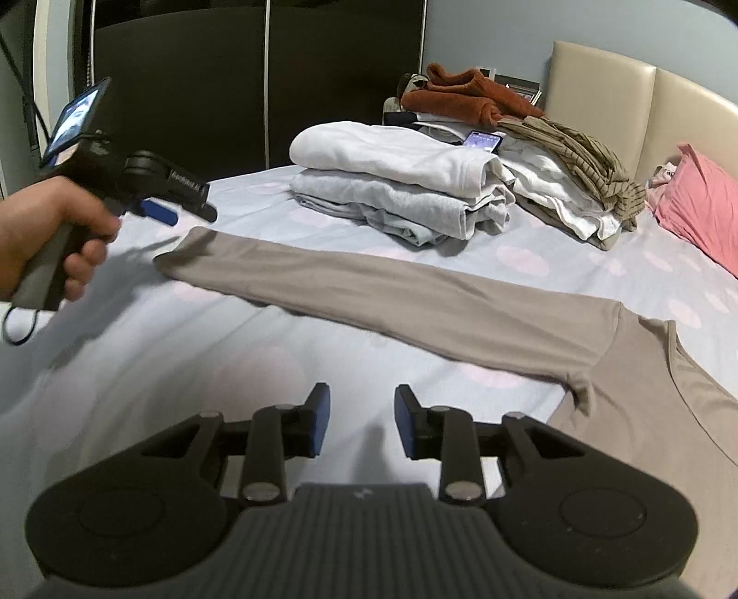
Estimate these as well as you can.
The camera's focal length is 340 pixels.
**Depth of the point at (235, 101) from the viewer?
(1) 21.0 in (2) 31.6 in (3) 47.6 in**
3

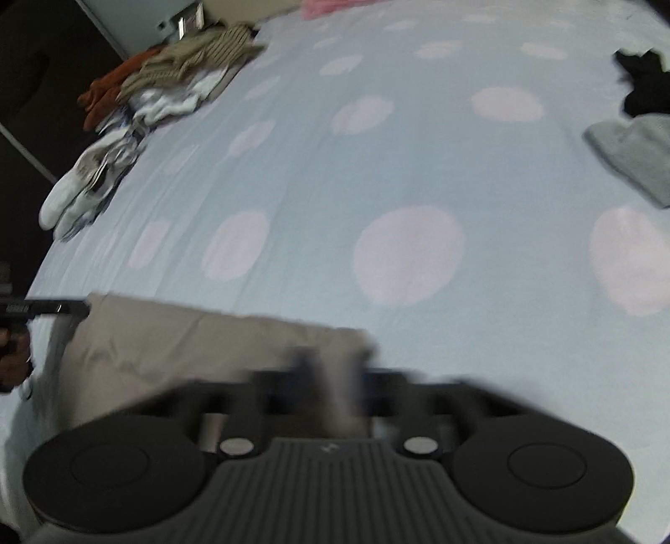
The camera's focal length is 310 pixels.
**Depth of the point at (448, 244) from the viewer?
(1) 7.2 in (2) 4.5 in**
1

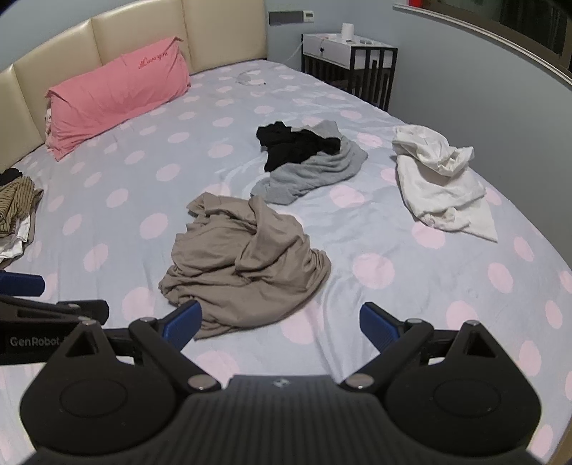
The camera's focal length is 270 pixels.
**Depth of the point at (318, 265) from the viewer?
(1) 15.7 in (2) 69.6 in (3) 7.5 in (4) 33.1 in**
1

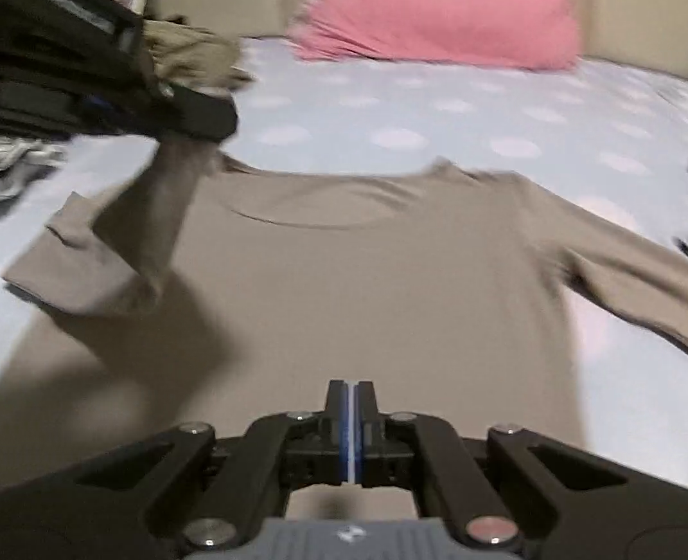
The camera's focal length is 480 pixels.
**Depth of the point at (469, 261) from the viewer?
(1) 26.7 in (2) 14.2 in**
2

